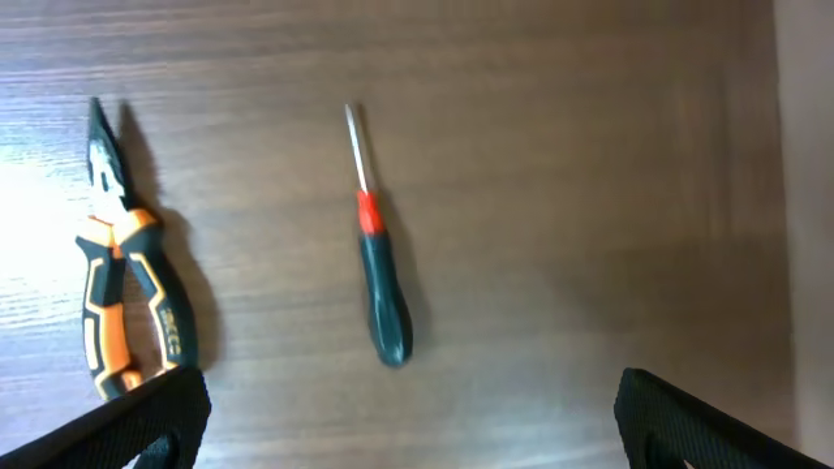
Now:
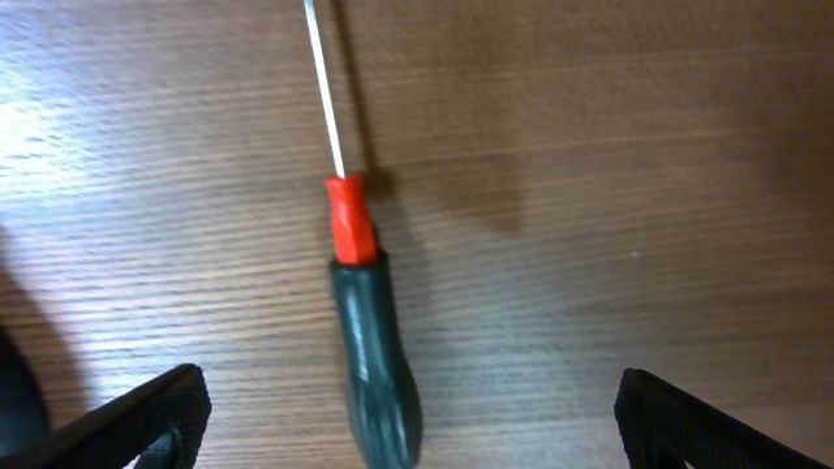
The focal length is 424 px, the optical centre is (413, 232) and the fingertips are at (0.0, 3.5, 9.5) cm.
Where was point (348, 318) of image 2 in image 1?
[368, 262]
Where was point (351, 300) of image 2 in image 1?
[369, 251]
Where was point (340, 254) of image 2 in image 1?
[364, 227]
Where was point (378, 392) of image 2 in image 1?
[386, 308]
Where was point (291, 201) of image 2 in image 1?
[336, 208]
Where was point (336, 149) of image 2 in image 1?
[362, 176]
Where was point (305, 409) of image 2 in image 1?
[343, 333]
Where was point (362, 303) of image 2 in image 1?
[376, 254]
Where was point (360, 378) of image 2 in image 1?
[375, 299]
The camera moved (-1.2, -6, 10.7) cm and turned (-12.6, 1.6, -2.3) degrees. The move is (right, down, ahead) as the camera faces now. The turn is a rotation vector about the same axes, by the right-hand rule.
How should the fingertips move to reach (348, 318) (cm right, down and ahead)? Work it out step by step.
Same point in image 1: (368, 262)
Lens distortion: small
With the camera's turn undone = (368, 262) rotated by (12.6, -1.6, 2.3) degrees = (356, 166)
Shift in y = 166 - 318 = -152 px
Pixels from centre = 166 - 232 = -66 px
Depth = (focal length * move down - pixels from centre * move ahead) / shift = (424 * (-6) - (-66) * 10.7) / (-152) = (-2544 - (-706.2)) / (-152) = -1837.8 / (-152) = 12.1 cm
Right of the camera = (x - centre x) * depth / focal length = (348 - 413) * 12.1 / 424 = -1.9 cm
Down from the camera = (y - centre y) * depth / focal length = (318 - 232) * 12.1 / 424 = 2.5 cm
From the fingertips = (right, down, depth) - fingertips = (-1.9, 2.5, 12.1) - (0.0, 3.5, 9.5) = (-1.9, -1.0, 2.6) cm
Would the fingertips close on that exact spot? no
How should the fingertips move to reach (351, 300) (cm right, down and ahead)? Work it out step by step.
Same point in image 1: (369, 251)
Lens distortion: small
With the camera's turn undone = (369, 251) rotated by (12.6, -1.6, 2.3) degrees = (357, 155)
Shift in y = 155 - 300 = -145 px
Pixels from centre = 155 - 232 = -77 px
Depth = (focal length * move down - pixels from centre * move ahead) / shift = (424 * (-6) - (-77) * 10.7) / (-145) = (-2544 - (-823.9)) / (-145) = -1720.1 / (-145) = 11.9 cm
Right of the camera = (x - centre x) * depth / focal length = (351 - 413) * 11.9 / 424 = -1.7 cm
Down from the camera = (y - centre y) * depth / focal length = (300 - 232) * 11.9 / 424 = 1.9 cm
From the fingertips = (right, down, depth) - fingertips = (-1.7, 1.9, 11.9) - (0.0, 3.5, 9.5) = (-1.7, -1.6, 2.4) cm
Would the fingertips close on that exact spot? no
